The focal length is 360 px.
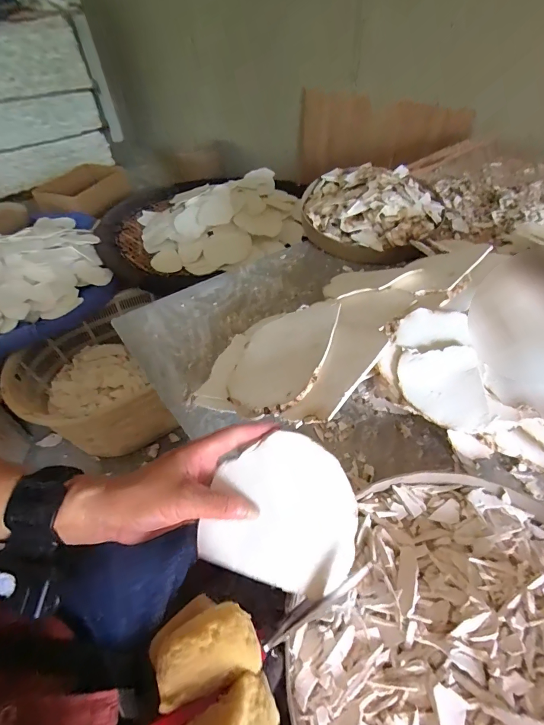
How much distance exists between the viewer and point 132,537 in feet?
0.917

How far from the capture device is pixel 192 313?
0.628 meters

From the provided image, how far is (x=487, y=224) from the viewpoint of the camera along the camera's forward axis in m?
0.772

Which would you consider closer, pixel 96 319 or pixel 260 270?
pixel 260 270

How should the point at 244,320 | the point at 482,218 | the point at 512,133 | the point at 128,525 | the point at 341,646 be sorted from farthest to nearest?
the point at 512,133 > the point at 482,218 > the point at 244,320 > the point at 341,646 > the point at 128,525

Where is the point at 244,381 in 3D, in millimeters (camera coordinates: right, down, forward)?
(-35, 23, 457)

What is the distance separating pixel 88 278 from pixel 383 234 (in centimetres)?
90.6

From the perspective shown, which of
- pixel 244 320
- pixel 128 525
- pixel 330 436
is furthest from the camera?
pixel 244 320

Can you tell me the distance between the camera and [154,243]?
1304 mm

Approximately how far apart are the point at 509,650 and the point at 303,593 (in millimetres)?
162

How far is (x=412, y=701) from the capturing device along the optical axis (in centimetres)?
27.3

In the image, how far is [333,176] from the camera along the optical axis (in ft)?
2.651

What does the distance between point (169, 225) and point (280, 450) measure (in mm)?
1171

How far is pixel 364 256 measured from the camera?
692 millimetres

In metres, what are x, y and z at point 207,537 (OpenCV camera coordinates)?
(-0.050, 0.135, 0.281)

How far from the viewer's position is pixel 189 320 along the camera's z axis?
2.025 ft

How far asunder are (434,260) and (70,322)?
0.960m

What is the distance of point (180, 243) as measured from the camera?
1.243m

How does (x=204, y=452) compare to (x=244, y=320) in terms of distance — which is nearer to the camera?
(x=204, y=452)

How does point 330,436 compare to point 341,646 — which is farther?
point 330,436

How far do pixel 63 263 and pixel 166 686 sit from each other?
3.952 feet

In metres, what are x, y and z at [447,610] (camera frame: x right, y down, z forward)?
(0.145, 0.205, 0.300)

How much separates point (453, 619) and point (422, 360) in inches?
9.61
